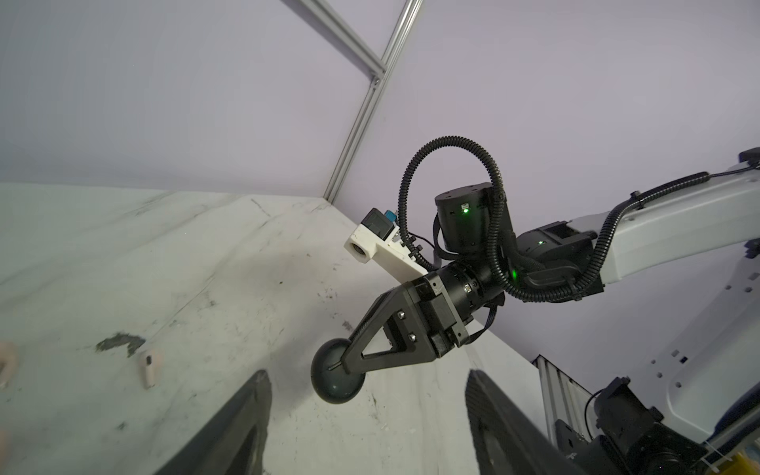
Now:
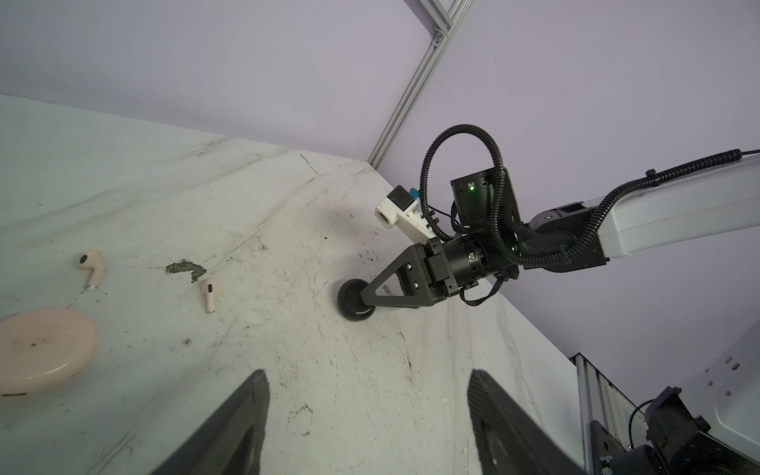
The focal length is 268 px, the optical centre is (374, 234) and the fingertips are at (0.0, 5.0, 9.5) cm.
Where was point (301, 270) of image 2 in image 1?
[254, 322]
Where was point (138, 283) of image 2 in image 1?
[61, 369]
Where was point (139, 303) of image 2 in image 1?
[62, 392]
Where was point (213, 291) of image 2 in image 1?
[152, 363]
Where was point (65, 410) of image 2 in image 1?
out of view
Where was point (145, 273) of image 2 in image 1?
[70, 356]
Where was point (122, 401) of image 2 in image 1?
out of view
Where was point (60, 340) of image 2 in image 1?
out of view
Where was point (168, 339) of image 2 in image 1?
[99, 428]
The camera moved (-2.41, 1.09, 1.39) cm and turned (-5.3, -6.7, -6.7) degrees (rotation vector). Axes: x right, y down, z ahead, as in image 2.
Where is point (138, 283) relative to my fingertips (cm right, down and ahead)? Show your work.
Match in image 1: (61, 369)
Lens distortion: small
With the camera's turn undone = (61, 369) rotated by (5.3, 6.7, 6.7) degrees = (125, 296)
Shift in x = 125 - 138 = -13 px
Pixels from centre = 125 - 374 = -249 px
Depth = (focal length * move right - pixels from centre * move ahead) / shift = (268 * (-2.41) - (-249) * 1.39) / (-13) = (-645.88 - (-346.11)) / (-13) = -299.77 / (-13) = 23.1 cm
Right of the camera ~ -20.4 cm
Down from the camera ~ 4.0 cm
Offset = (right, down, depth) - fingertips = (-20.4, 4.0, 23.1) - (0.0, 5.0, 9.5) = (-20.4, -1.0, 13.6) cm
Would closing now pinch that exact spot? no
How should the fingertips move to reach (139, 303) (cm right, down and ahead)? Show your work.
Match in image 1: (62, 392)
Lens distortion: small
With the camera's turn undone = (62, 392) rotated by (5.3, 6.7, 6.7) degrees = (125, 315)
Shift in x = 125 - 139 = -14 px
Pixels from centre = 125 - 374 = -249 px
Depth = (focal length * move right - pixels from centre * move ahead) / shift = (268 * (-2.41) - (-249) * 1.39) / (-14) = (-645.88 - (-346.11)) / (-14) = -299.77 / (-14) = 21.4 cm
Right of the camera ~ -18.8 cm
Down from the camera ~ 5.2 cm
Offset = (right, down, depth) - fingertips = (-18.8, 5.2, 21.4) - (0.0, 5.0, 9.5) = (-18.8, 0.2, 11.9) cm
Would closing now pinch that exact spot? no
